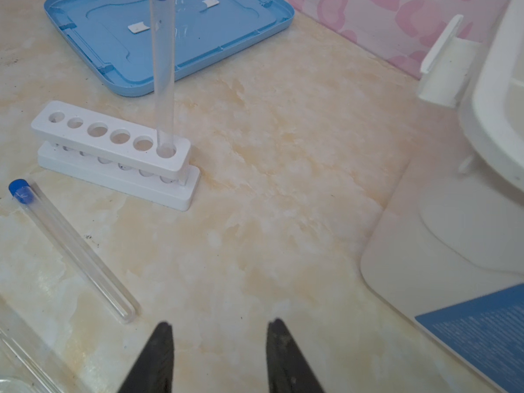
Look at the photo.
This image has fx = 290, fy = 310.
For the white six-hole rack seen at (96,147) to be centred across the width of the image, it must move to the right.
Horizontal centring requires the blue-capped test tube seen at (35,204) to move toward the right.
